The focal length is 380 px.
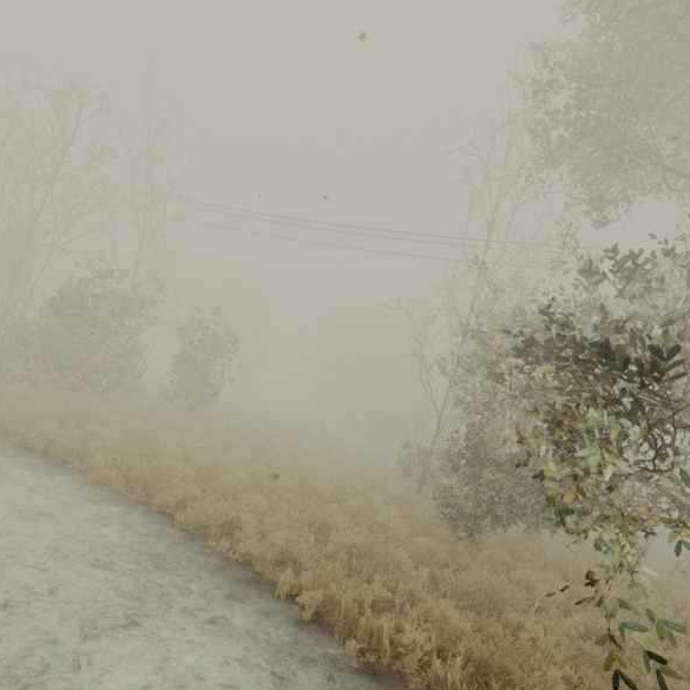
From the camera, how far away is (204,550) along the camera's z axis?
6408 millimetres

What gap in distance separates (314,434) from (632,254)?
72.6ft

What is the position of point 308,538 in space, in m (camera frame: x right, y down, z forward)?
(-0.71, 3.84, 7.40)

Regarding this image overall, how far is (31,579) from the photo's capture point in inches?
190

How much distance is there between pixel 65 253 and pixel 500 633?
1616cm

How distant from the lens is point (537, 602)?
697 centimetres

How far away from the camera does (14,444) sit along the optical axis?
895cm

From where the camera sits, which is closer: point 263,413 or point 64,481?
point 64,481

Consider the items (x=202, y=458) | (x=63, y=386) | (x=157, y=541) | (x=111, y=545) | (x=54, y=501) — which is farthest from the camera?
(x=63, y=386)

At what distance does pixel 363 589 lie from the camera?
5642 mm

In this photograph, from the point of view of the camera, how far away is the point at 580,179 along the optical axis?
10.8 metres

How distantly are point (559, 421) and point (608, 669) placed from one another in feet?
7.43

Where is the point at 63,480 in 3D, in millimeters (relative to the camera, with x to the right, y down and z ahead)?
(-5704, 2772, 7758)

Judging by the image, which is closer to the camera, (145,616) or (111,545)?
(145,616)

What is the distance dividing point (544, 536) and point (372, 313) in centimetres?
3409

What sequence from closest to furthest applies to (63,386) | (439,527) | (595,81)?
(595,81) → (439,527) → (63,386)

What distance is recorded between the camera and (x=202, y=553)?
6287 mm

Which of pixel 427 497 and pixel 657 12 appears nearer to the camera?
pixel 657 12

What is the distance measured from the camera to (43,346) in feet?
46.9
